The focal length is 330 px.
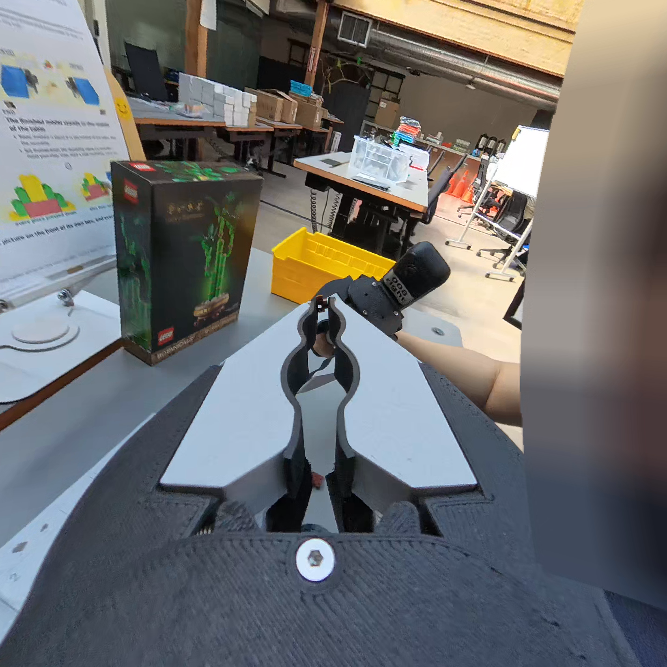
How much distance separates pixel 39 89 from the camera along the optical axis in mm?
330

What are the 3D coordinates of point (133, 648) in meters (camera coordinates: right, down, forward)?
(-0.026, 0.040, 0.041)

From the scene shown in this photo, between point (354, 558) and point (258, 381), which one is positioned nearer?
point (354, 558)

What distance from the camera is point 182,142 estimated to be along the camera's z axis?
2930mm

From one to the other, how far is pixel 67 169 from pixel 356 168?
191.9 centimetres

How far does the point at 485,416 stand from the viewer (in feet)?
0.264

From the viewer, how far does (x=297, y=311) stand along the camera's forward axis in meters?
0.121

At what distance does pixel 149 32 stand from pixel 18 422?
21.209 feet

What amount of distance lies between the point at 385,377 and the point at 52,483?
1.310ft

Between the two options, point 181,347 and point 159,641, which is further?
point 181,347

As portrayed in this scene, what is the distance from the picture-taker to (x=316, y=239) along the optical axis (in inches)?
33.28

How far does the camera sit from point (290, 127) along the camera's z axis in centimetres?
432.7

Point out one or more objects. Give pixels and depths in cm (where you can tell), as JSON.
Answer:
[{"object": "stand", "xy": [11, 145], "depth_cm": 31.3}, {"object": "yellow bin", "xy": [323, 263]}, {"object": "dark Lego box", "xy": [184, 255], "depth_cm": 41.5}]

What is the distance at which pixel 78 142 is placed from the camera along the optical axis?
0.374 m

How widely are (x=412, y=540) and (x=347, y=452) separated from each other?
2.2cm

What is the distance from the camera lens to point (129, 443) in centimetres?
7.3

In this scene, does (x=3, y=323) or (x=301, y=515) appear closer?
(x=301, y=515)

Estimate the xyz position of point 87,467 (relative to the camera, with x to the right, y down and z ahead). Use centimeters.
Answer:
(-26.2, 14.3, 34.2)
